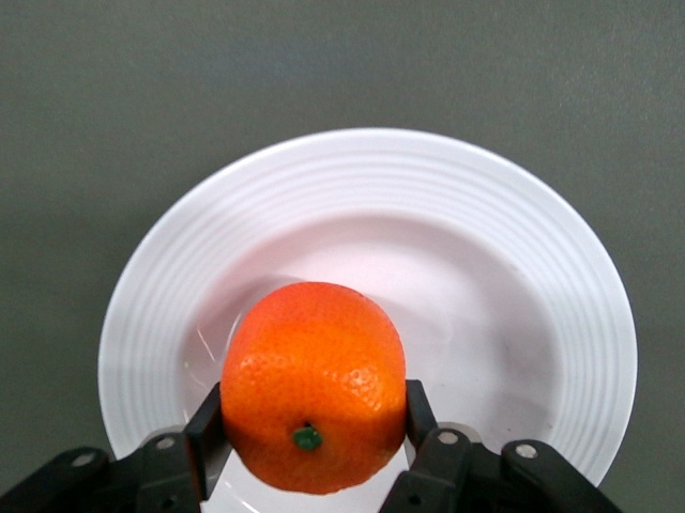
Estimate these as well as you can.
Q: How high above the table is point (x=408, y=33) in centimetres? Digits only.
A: 0.0
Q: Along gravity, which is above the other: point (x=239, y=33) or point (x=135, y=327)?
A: point (x=135, y=327)
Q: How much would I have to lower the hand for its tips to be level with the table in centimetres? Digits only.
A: 4.0
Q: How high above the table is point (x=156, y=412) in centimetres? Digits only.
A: 3.2
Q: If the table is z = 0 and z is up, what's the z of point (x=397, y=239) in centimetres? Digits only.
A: 1.6
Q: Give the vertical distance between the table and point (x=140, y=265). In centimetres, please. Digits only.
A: 3.5
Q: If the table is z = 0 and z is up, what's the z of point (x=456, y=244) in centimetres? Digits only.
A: 2.1
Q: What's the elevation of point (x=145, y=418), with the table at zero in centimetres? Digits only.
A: 3.4
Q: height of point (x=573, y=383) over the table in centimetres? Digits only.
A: 2.8
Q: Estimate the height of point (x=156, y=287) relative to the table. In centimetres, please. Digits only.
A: 3.3
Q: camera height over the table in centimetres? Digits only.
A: 18.3
